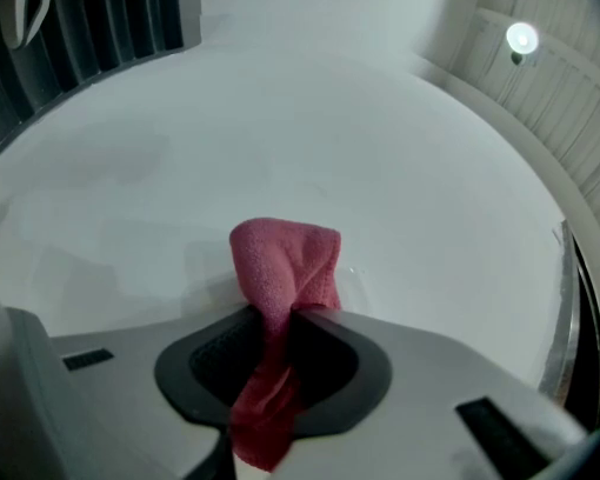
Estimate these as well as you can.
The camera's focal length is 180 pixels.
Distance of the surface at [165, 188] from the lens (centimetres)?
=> 14.9 centimetres
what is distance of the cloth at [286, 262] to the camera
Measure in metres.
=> 0.111 metres
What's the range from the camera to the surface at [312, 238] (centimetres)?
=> 12.1 centimetres
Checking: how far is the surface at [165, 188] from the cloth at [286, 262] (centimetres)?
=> 15.1 centimetres
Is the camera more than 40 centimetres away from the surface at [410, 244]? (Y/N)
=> N
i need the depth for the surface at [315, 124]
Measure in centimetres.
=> 25.3 centimetres
